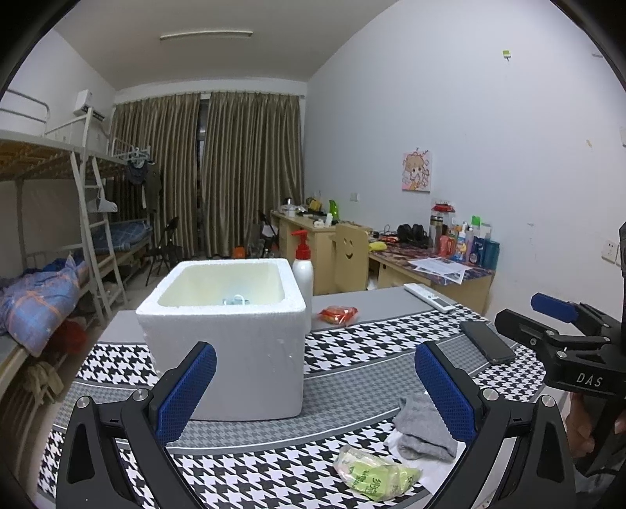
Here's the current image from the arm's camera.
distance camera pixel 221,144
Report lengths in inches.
Looks like 124.3 in.
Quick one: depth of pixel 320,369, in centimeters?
Its depth is about 36.9 cm.
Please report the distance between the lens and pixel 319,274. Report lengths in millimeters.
Somewhere near 2040 mm.
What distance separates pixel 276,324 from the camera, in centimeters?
21.8 cm from the camera.
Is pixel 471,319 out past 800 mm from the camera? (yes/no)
No
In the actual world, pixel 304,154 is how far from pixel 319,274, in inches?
Roughly 101.1 in.
